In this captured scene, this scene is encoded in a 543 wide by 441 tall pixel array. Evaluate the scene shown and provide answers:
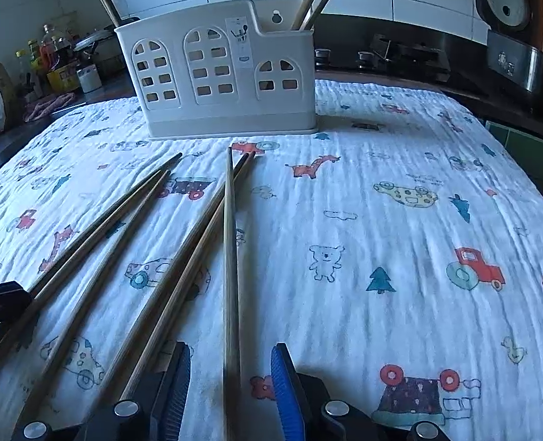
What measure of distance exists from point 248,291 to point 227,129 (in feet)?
0.674

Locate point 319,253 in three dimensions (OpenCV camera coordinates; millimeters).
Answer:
(28, 19, 174)

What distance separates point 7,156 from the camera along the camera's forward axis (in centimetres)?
56.2

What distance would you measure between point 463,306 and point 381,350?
5.9 cm

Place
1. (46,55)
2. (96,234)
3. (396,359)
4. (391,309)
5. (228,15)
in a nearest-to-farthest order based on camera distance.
(396,359) → (391,309) → (96,234) → (228,15) → (46,55)

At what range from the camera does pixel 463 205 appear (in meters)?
0.209

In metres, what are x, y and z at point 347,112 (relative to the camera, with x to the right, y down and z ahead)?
(0.095, -0.135, 0.357)

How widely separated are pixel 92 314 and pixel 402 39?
1.199 m

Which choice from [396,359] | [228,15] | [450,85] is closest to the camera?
[396,359]

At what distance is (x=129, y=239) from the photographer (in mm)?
192

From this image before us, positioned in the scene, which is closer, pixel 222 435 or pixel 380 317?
pixel 222 435

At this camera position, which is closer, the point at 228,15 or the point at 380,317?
the point at 380,317

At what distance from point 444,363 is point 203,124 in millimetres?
295

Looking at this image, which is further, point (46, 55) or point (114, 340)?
point (46, 55)

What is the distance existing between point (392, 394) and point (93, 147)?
1.334 ft

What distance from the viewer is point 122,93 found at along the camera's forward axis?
1.919 ft

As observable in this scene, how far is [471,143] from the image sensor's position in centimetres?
30.9

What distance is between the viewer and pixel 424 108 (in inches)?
15.31

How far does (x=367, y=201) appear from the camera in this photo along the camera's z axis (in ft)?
0.691

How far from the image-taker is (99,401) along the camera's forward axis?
0.348 feet

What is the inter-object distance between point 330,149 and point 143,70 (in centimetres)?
20.5

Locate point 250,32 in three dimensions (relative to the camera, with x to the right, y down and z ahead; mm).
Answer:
(-12, -172, 242)

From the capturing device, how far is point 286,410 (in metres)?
0.080
